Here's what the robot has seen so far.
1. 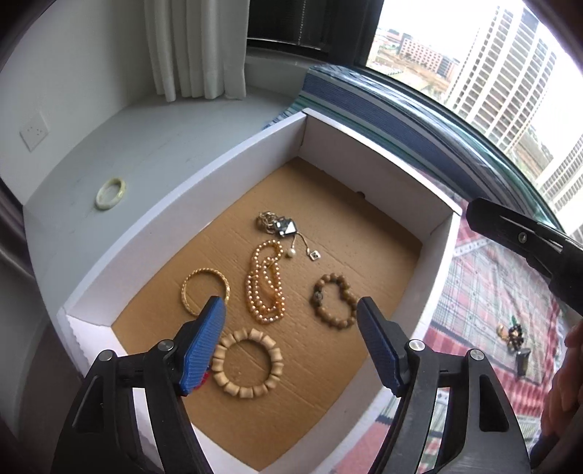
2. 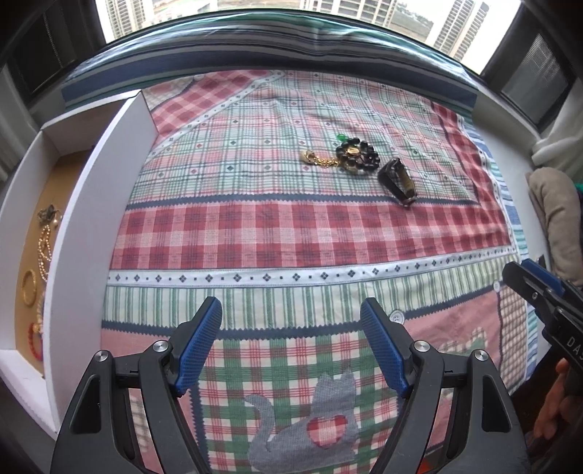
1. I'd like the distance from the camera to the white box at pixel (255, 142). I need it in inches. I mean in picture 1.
Depth: 11.1 inches.
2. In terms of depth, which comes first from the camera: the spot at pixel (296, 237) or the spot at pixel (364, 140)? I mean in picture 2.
The closer one is the spot at pixel (296, 237).
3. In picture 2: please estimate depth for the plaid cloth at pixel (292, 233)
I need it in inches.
Around 10.5 inches.
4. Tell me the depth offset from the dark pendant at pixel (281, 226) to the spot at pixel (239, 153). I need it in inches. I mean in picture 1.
Something like -2.1 inches.
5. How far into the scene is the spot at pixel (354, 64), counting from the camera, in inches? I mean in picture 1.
Depth: 18.0 inches.
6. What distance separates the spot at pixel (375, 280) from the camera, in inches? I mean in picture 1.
About 12.1 inches from the camera.
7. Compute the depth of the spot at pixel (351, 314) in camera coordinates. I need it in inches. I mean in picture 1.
Close to 10.9 inches.
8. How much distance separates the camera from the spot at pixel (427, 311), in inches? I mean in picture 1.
Around 7.6 inches.
